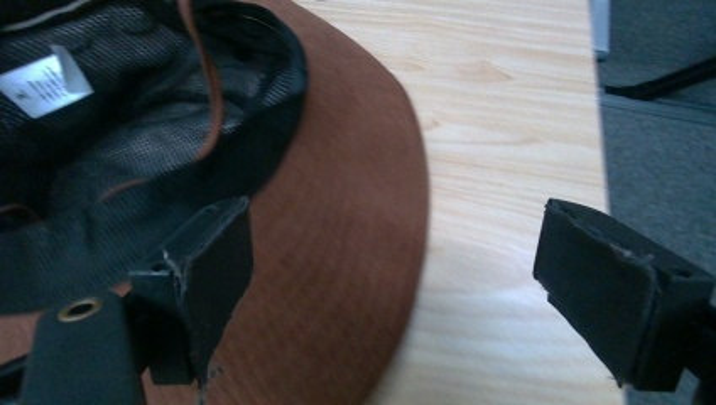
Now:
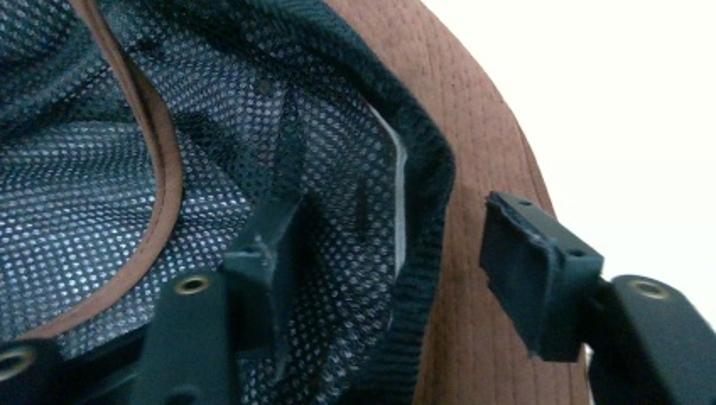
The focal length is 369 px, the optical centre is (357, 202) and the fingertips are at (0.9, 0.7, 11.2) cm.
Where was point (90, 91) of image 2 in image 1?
[184, 83]
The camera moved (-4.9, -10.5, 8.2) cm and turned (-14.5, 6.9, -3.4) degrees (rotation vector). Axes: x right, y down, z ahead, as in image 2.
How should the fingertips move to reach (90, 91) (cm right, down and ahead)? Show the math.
Match in image 1: (184, 83)
Lens distortion: small
Without the rotation = (184, 83) rotated by (14.5, -6.9, 3.4) degrees = (109, -61)
Parallax in y = -61 - 91 = -152 px
Pixels from centre = -61 - 202 = -263 px
Depth = (focal length × move down - pixels from centre × move ahead) / parallax = (369 × (-10.5) - (-263) × 8.2) / (-152) = (-3874.5 - (-2156.6)) / (-152) = -1717.9 / (-152) = 11.3 cm
Right of the camera = (x - centre x) × depth / focal length = (90 - 357) × 11.3 / 369 = -8.2 cm
Down from the camera = (y - centre y) × depth / focal length = (91 - 202) × 11.3 / 369 = -3.4 cm
From the fingertips = (right, down, depth) - fingertips = (-8.2, -3.4, 11.3) - (0.9, 0.7, 11.2) = (-9.1, -4.1, 0.1) cm
Between the fingers? no
